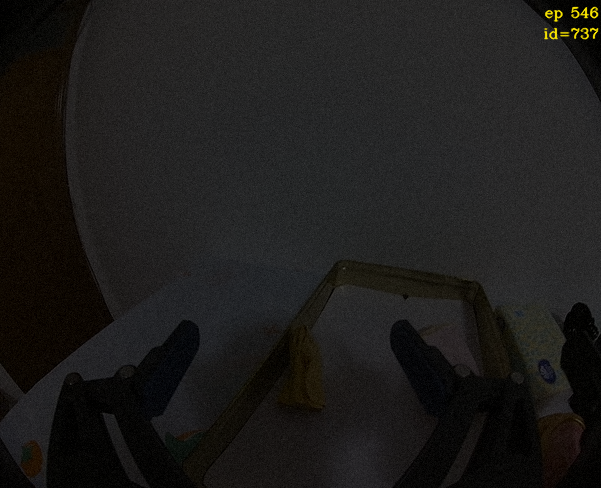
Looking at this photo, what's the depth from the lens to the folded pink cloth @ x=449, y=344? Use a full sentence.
Measured from the camera, the folded pink cloth @ x=449, y=344 is 16cm away.
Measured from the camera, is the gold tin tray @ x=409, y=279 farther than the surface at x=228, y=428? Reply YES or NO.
YES
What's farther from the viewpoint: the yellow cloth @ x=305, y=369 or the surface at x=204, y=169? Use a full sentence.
Between the yellow cloth @ x=305, y=369 and the surface at x=204, y=169, the object deeper in the scene is the surface at x=204, y=169.
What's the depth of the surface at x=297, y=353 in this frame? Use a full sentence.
From where the picture was taken, the surface at x=297, y=353 is about 17cm away.
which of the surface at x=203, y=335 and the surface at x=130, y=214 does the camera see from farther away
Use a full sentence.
In terms of distance to the camera, between the surface at x=203, y=335 and the surface at x=130, y=214 the larger belongs to the surface at x=130, y=214.
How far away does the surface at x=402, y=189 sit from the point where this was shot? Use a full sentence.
Looking through the camera, the surface at x=402, y=189 is about 26cm away.
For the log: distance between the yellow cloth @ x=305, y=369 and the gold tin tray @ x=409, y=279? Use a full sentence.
Taking depth into account, the yellow cloth @ x=305, y=369 and the gold tin tray @ x=409, y=279 are 17cm apart.
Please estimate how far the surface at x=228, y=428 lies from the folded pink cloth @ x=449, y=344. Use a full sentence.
The estimated distance from the folded pink cloth @ x=449, y=344 to the surface at x=228, y=428 is 19cm.
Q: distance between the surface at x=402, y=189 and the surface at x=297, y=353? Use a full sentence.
The distance of the surface at x=402, y=189 from the surface at x=297, y=353 is about 22cm.
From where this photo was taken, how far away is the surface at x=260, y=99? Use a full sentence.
The camera sees the surface at x=260, y=99 at a depth of 27cm.
